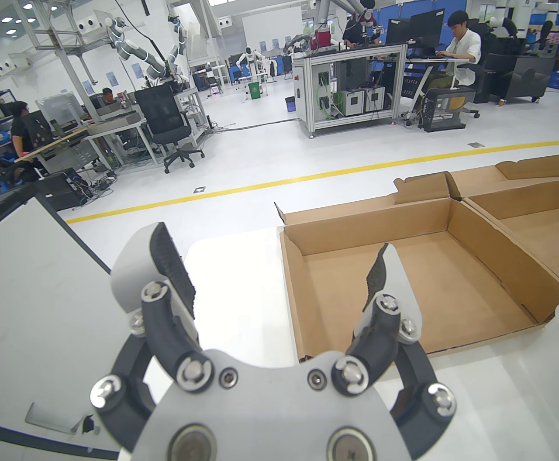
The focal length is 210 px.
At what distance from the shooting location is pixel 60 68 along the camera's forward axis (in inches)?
132.50

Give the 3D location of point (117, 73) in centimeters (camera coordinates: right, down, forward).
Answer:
(-304.6, -313.7, 380.6)

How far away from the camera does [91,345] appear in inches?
18.00

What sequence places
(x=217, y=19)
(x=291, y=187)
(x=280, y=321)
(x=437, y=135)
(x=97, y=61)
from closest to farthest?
(x=280, y=321) < (x=291, y=187) < (x=437, y=135) < (x=97, y=61) < (x=217, y=19)

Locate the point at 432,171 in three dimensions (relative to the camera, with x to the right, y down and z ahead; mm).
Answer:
(1494, -579, 1891)

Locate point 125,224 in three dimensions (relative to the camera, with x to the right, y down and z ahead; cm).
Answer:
(-156.8, -10.0, 216.8)

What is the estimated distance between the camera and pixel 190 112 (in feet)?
11.986

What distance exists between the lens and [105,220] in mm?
2319

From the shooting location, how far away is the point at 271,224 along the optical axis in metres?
1.734

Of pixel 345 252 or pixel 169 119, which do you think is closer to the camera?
pixel 345 252

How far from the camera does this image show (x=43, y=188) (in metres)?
2.616

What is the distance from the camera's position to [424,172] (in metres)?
1.920

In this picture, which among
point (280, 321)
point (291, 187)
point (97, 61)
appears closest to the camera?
point (280, 321)

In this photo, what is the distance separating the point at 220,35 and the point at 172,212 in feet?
19.614

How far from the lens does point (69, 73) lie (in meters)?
3.182

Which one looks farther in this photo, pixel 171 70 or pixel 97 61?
pixel 97 61

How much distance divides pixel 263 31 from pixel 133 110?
422.8 cm

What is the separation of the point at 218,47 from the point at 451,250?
7.595 metres

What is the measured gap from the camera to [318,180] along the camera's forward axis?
2.112m

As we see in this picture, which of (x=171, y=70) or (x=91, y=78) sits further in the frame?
(x=91, y=78)

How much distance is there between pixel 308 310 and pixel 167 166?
340.5 centimetres

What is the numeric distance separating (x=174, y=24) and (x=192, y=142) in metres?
2.181

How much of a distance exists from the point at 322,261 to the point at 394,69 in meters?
3.659
